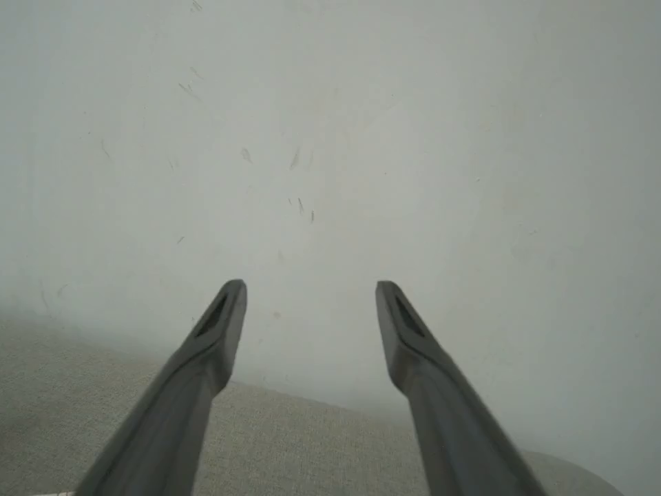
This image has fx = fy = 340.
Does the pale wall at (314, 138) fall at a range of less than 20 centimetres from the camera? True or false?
false
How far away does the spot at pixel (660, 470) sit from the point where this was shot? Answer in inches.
I'd estimate 19.0 inches.
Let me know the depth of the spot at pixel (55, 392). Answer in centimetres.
Depth: 30.3 centimetres.
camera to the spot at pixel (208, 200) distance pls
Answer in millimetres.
That's 450 millimetres.
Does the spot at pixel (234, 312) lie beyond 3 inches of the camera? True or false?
true
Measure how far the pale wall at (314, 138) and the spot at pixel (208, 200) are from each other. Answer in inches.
Roughly 6.5 inches.
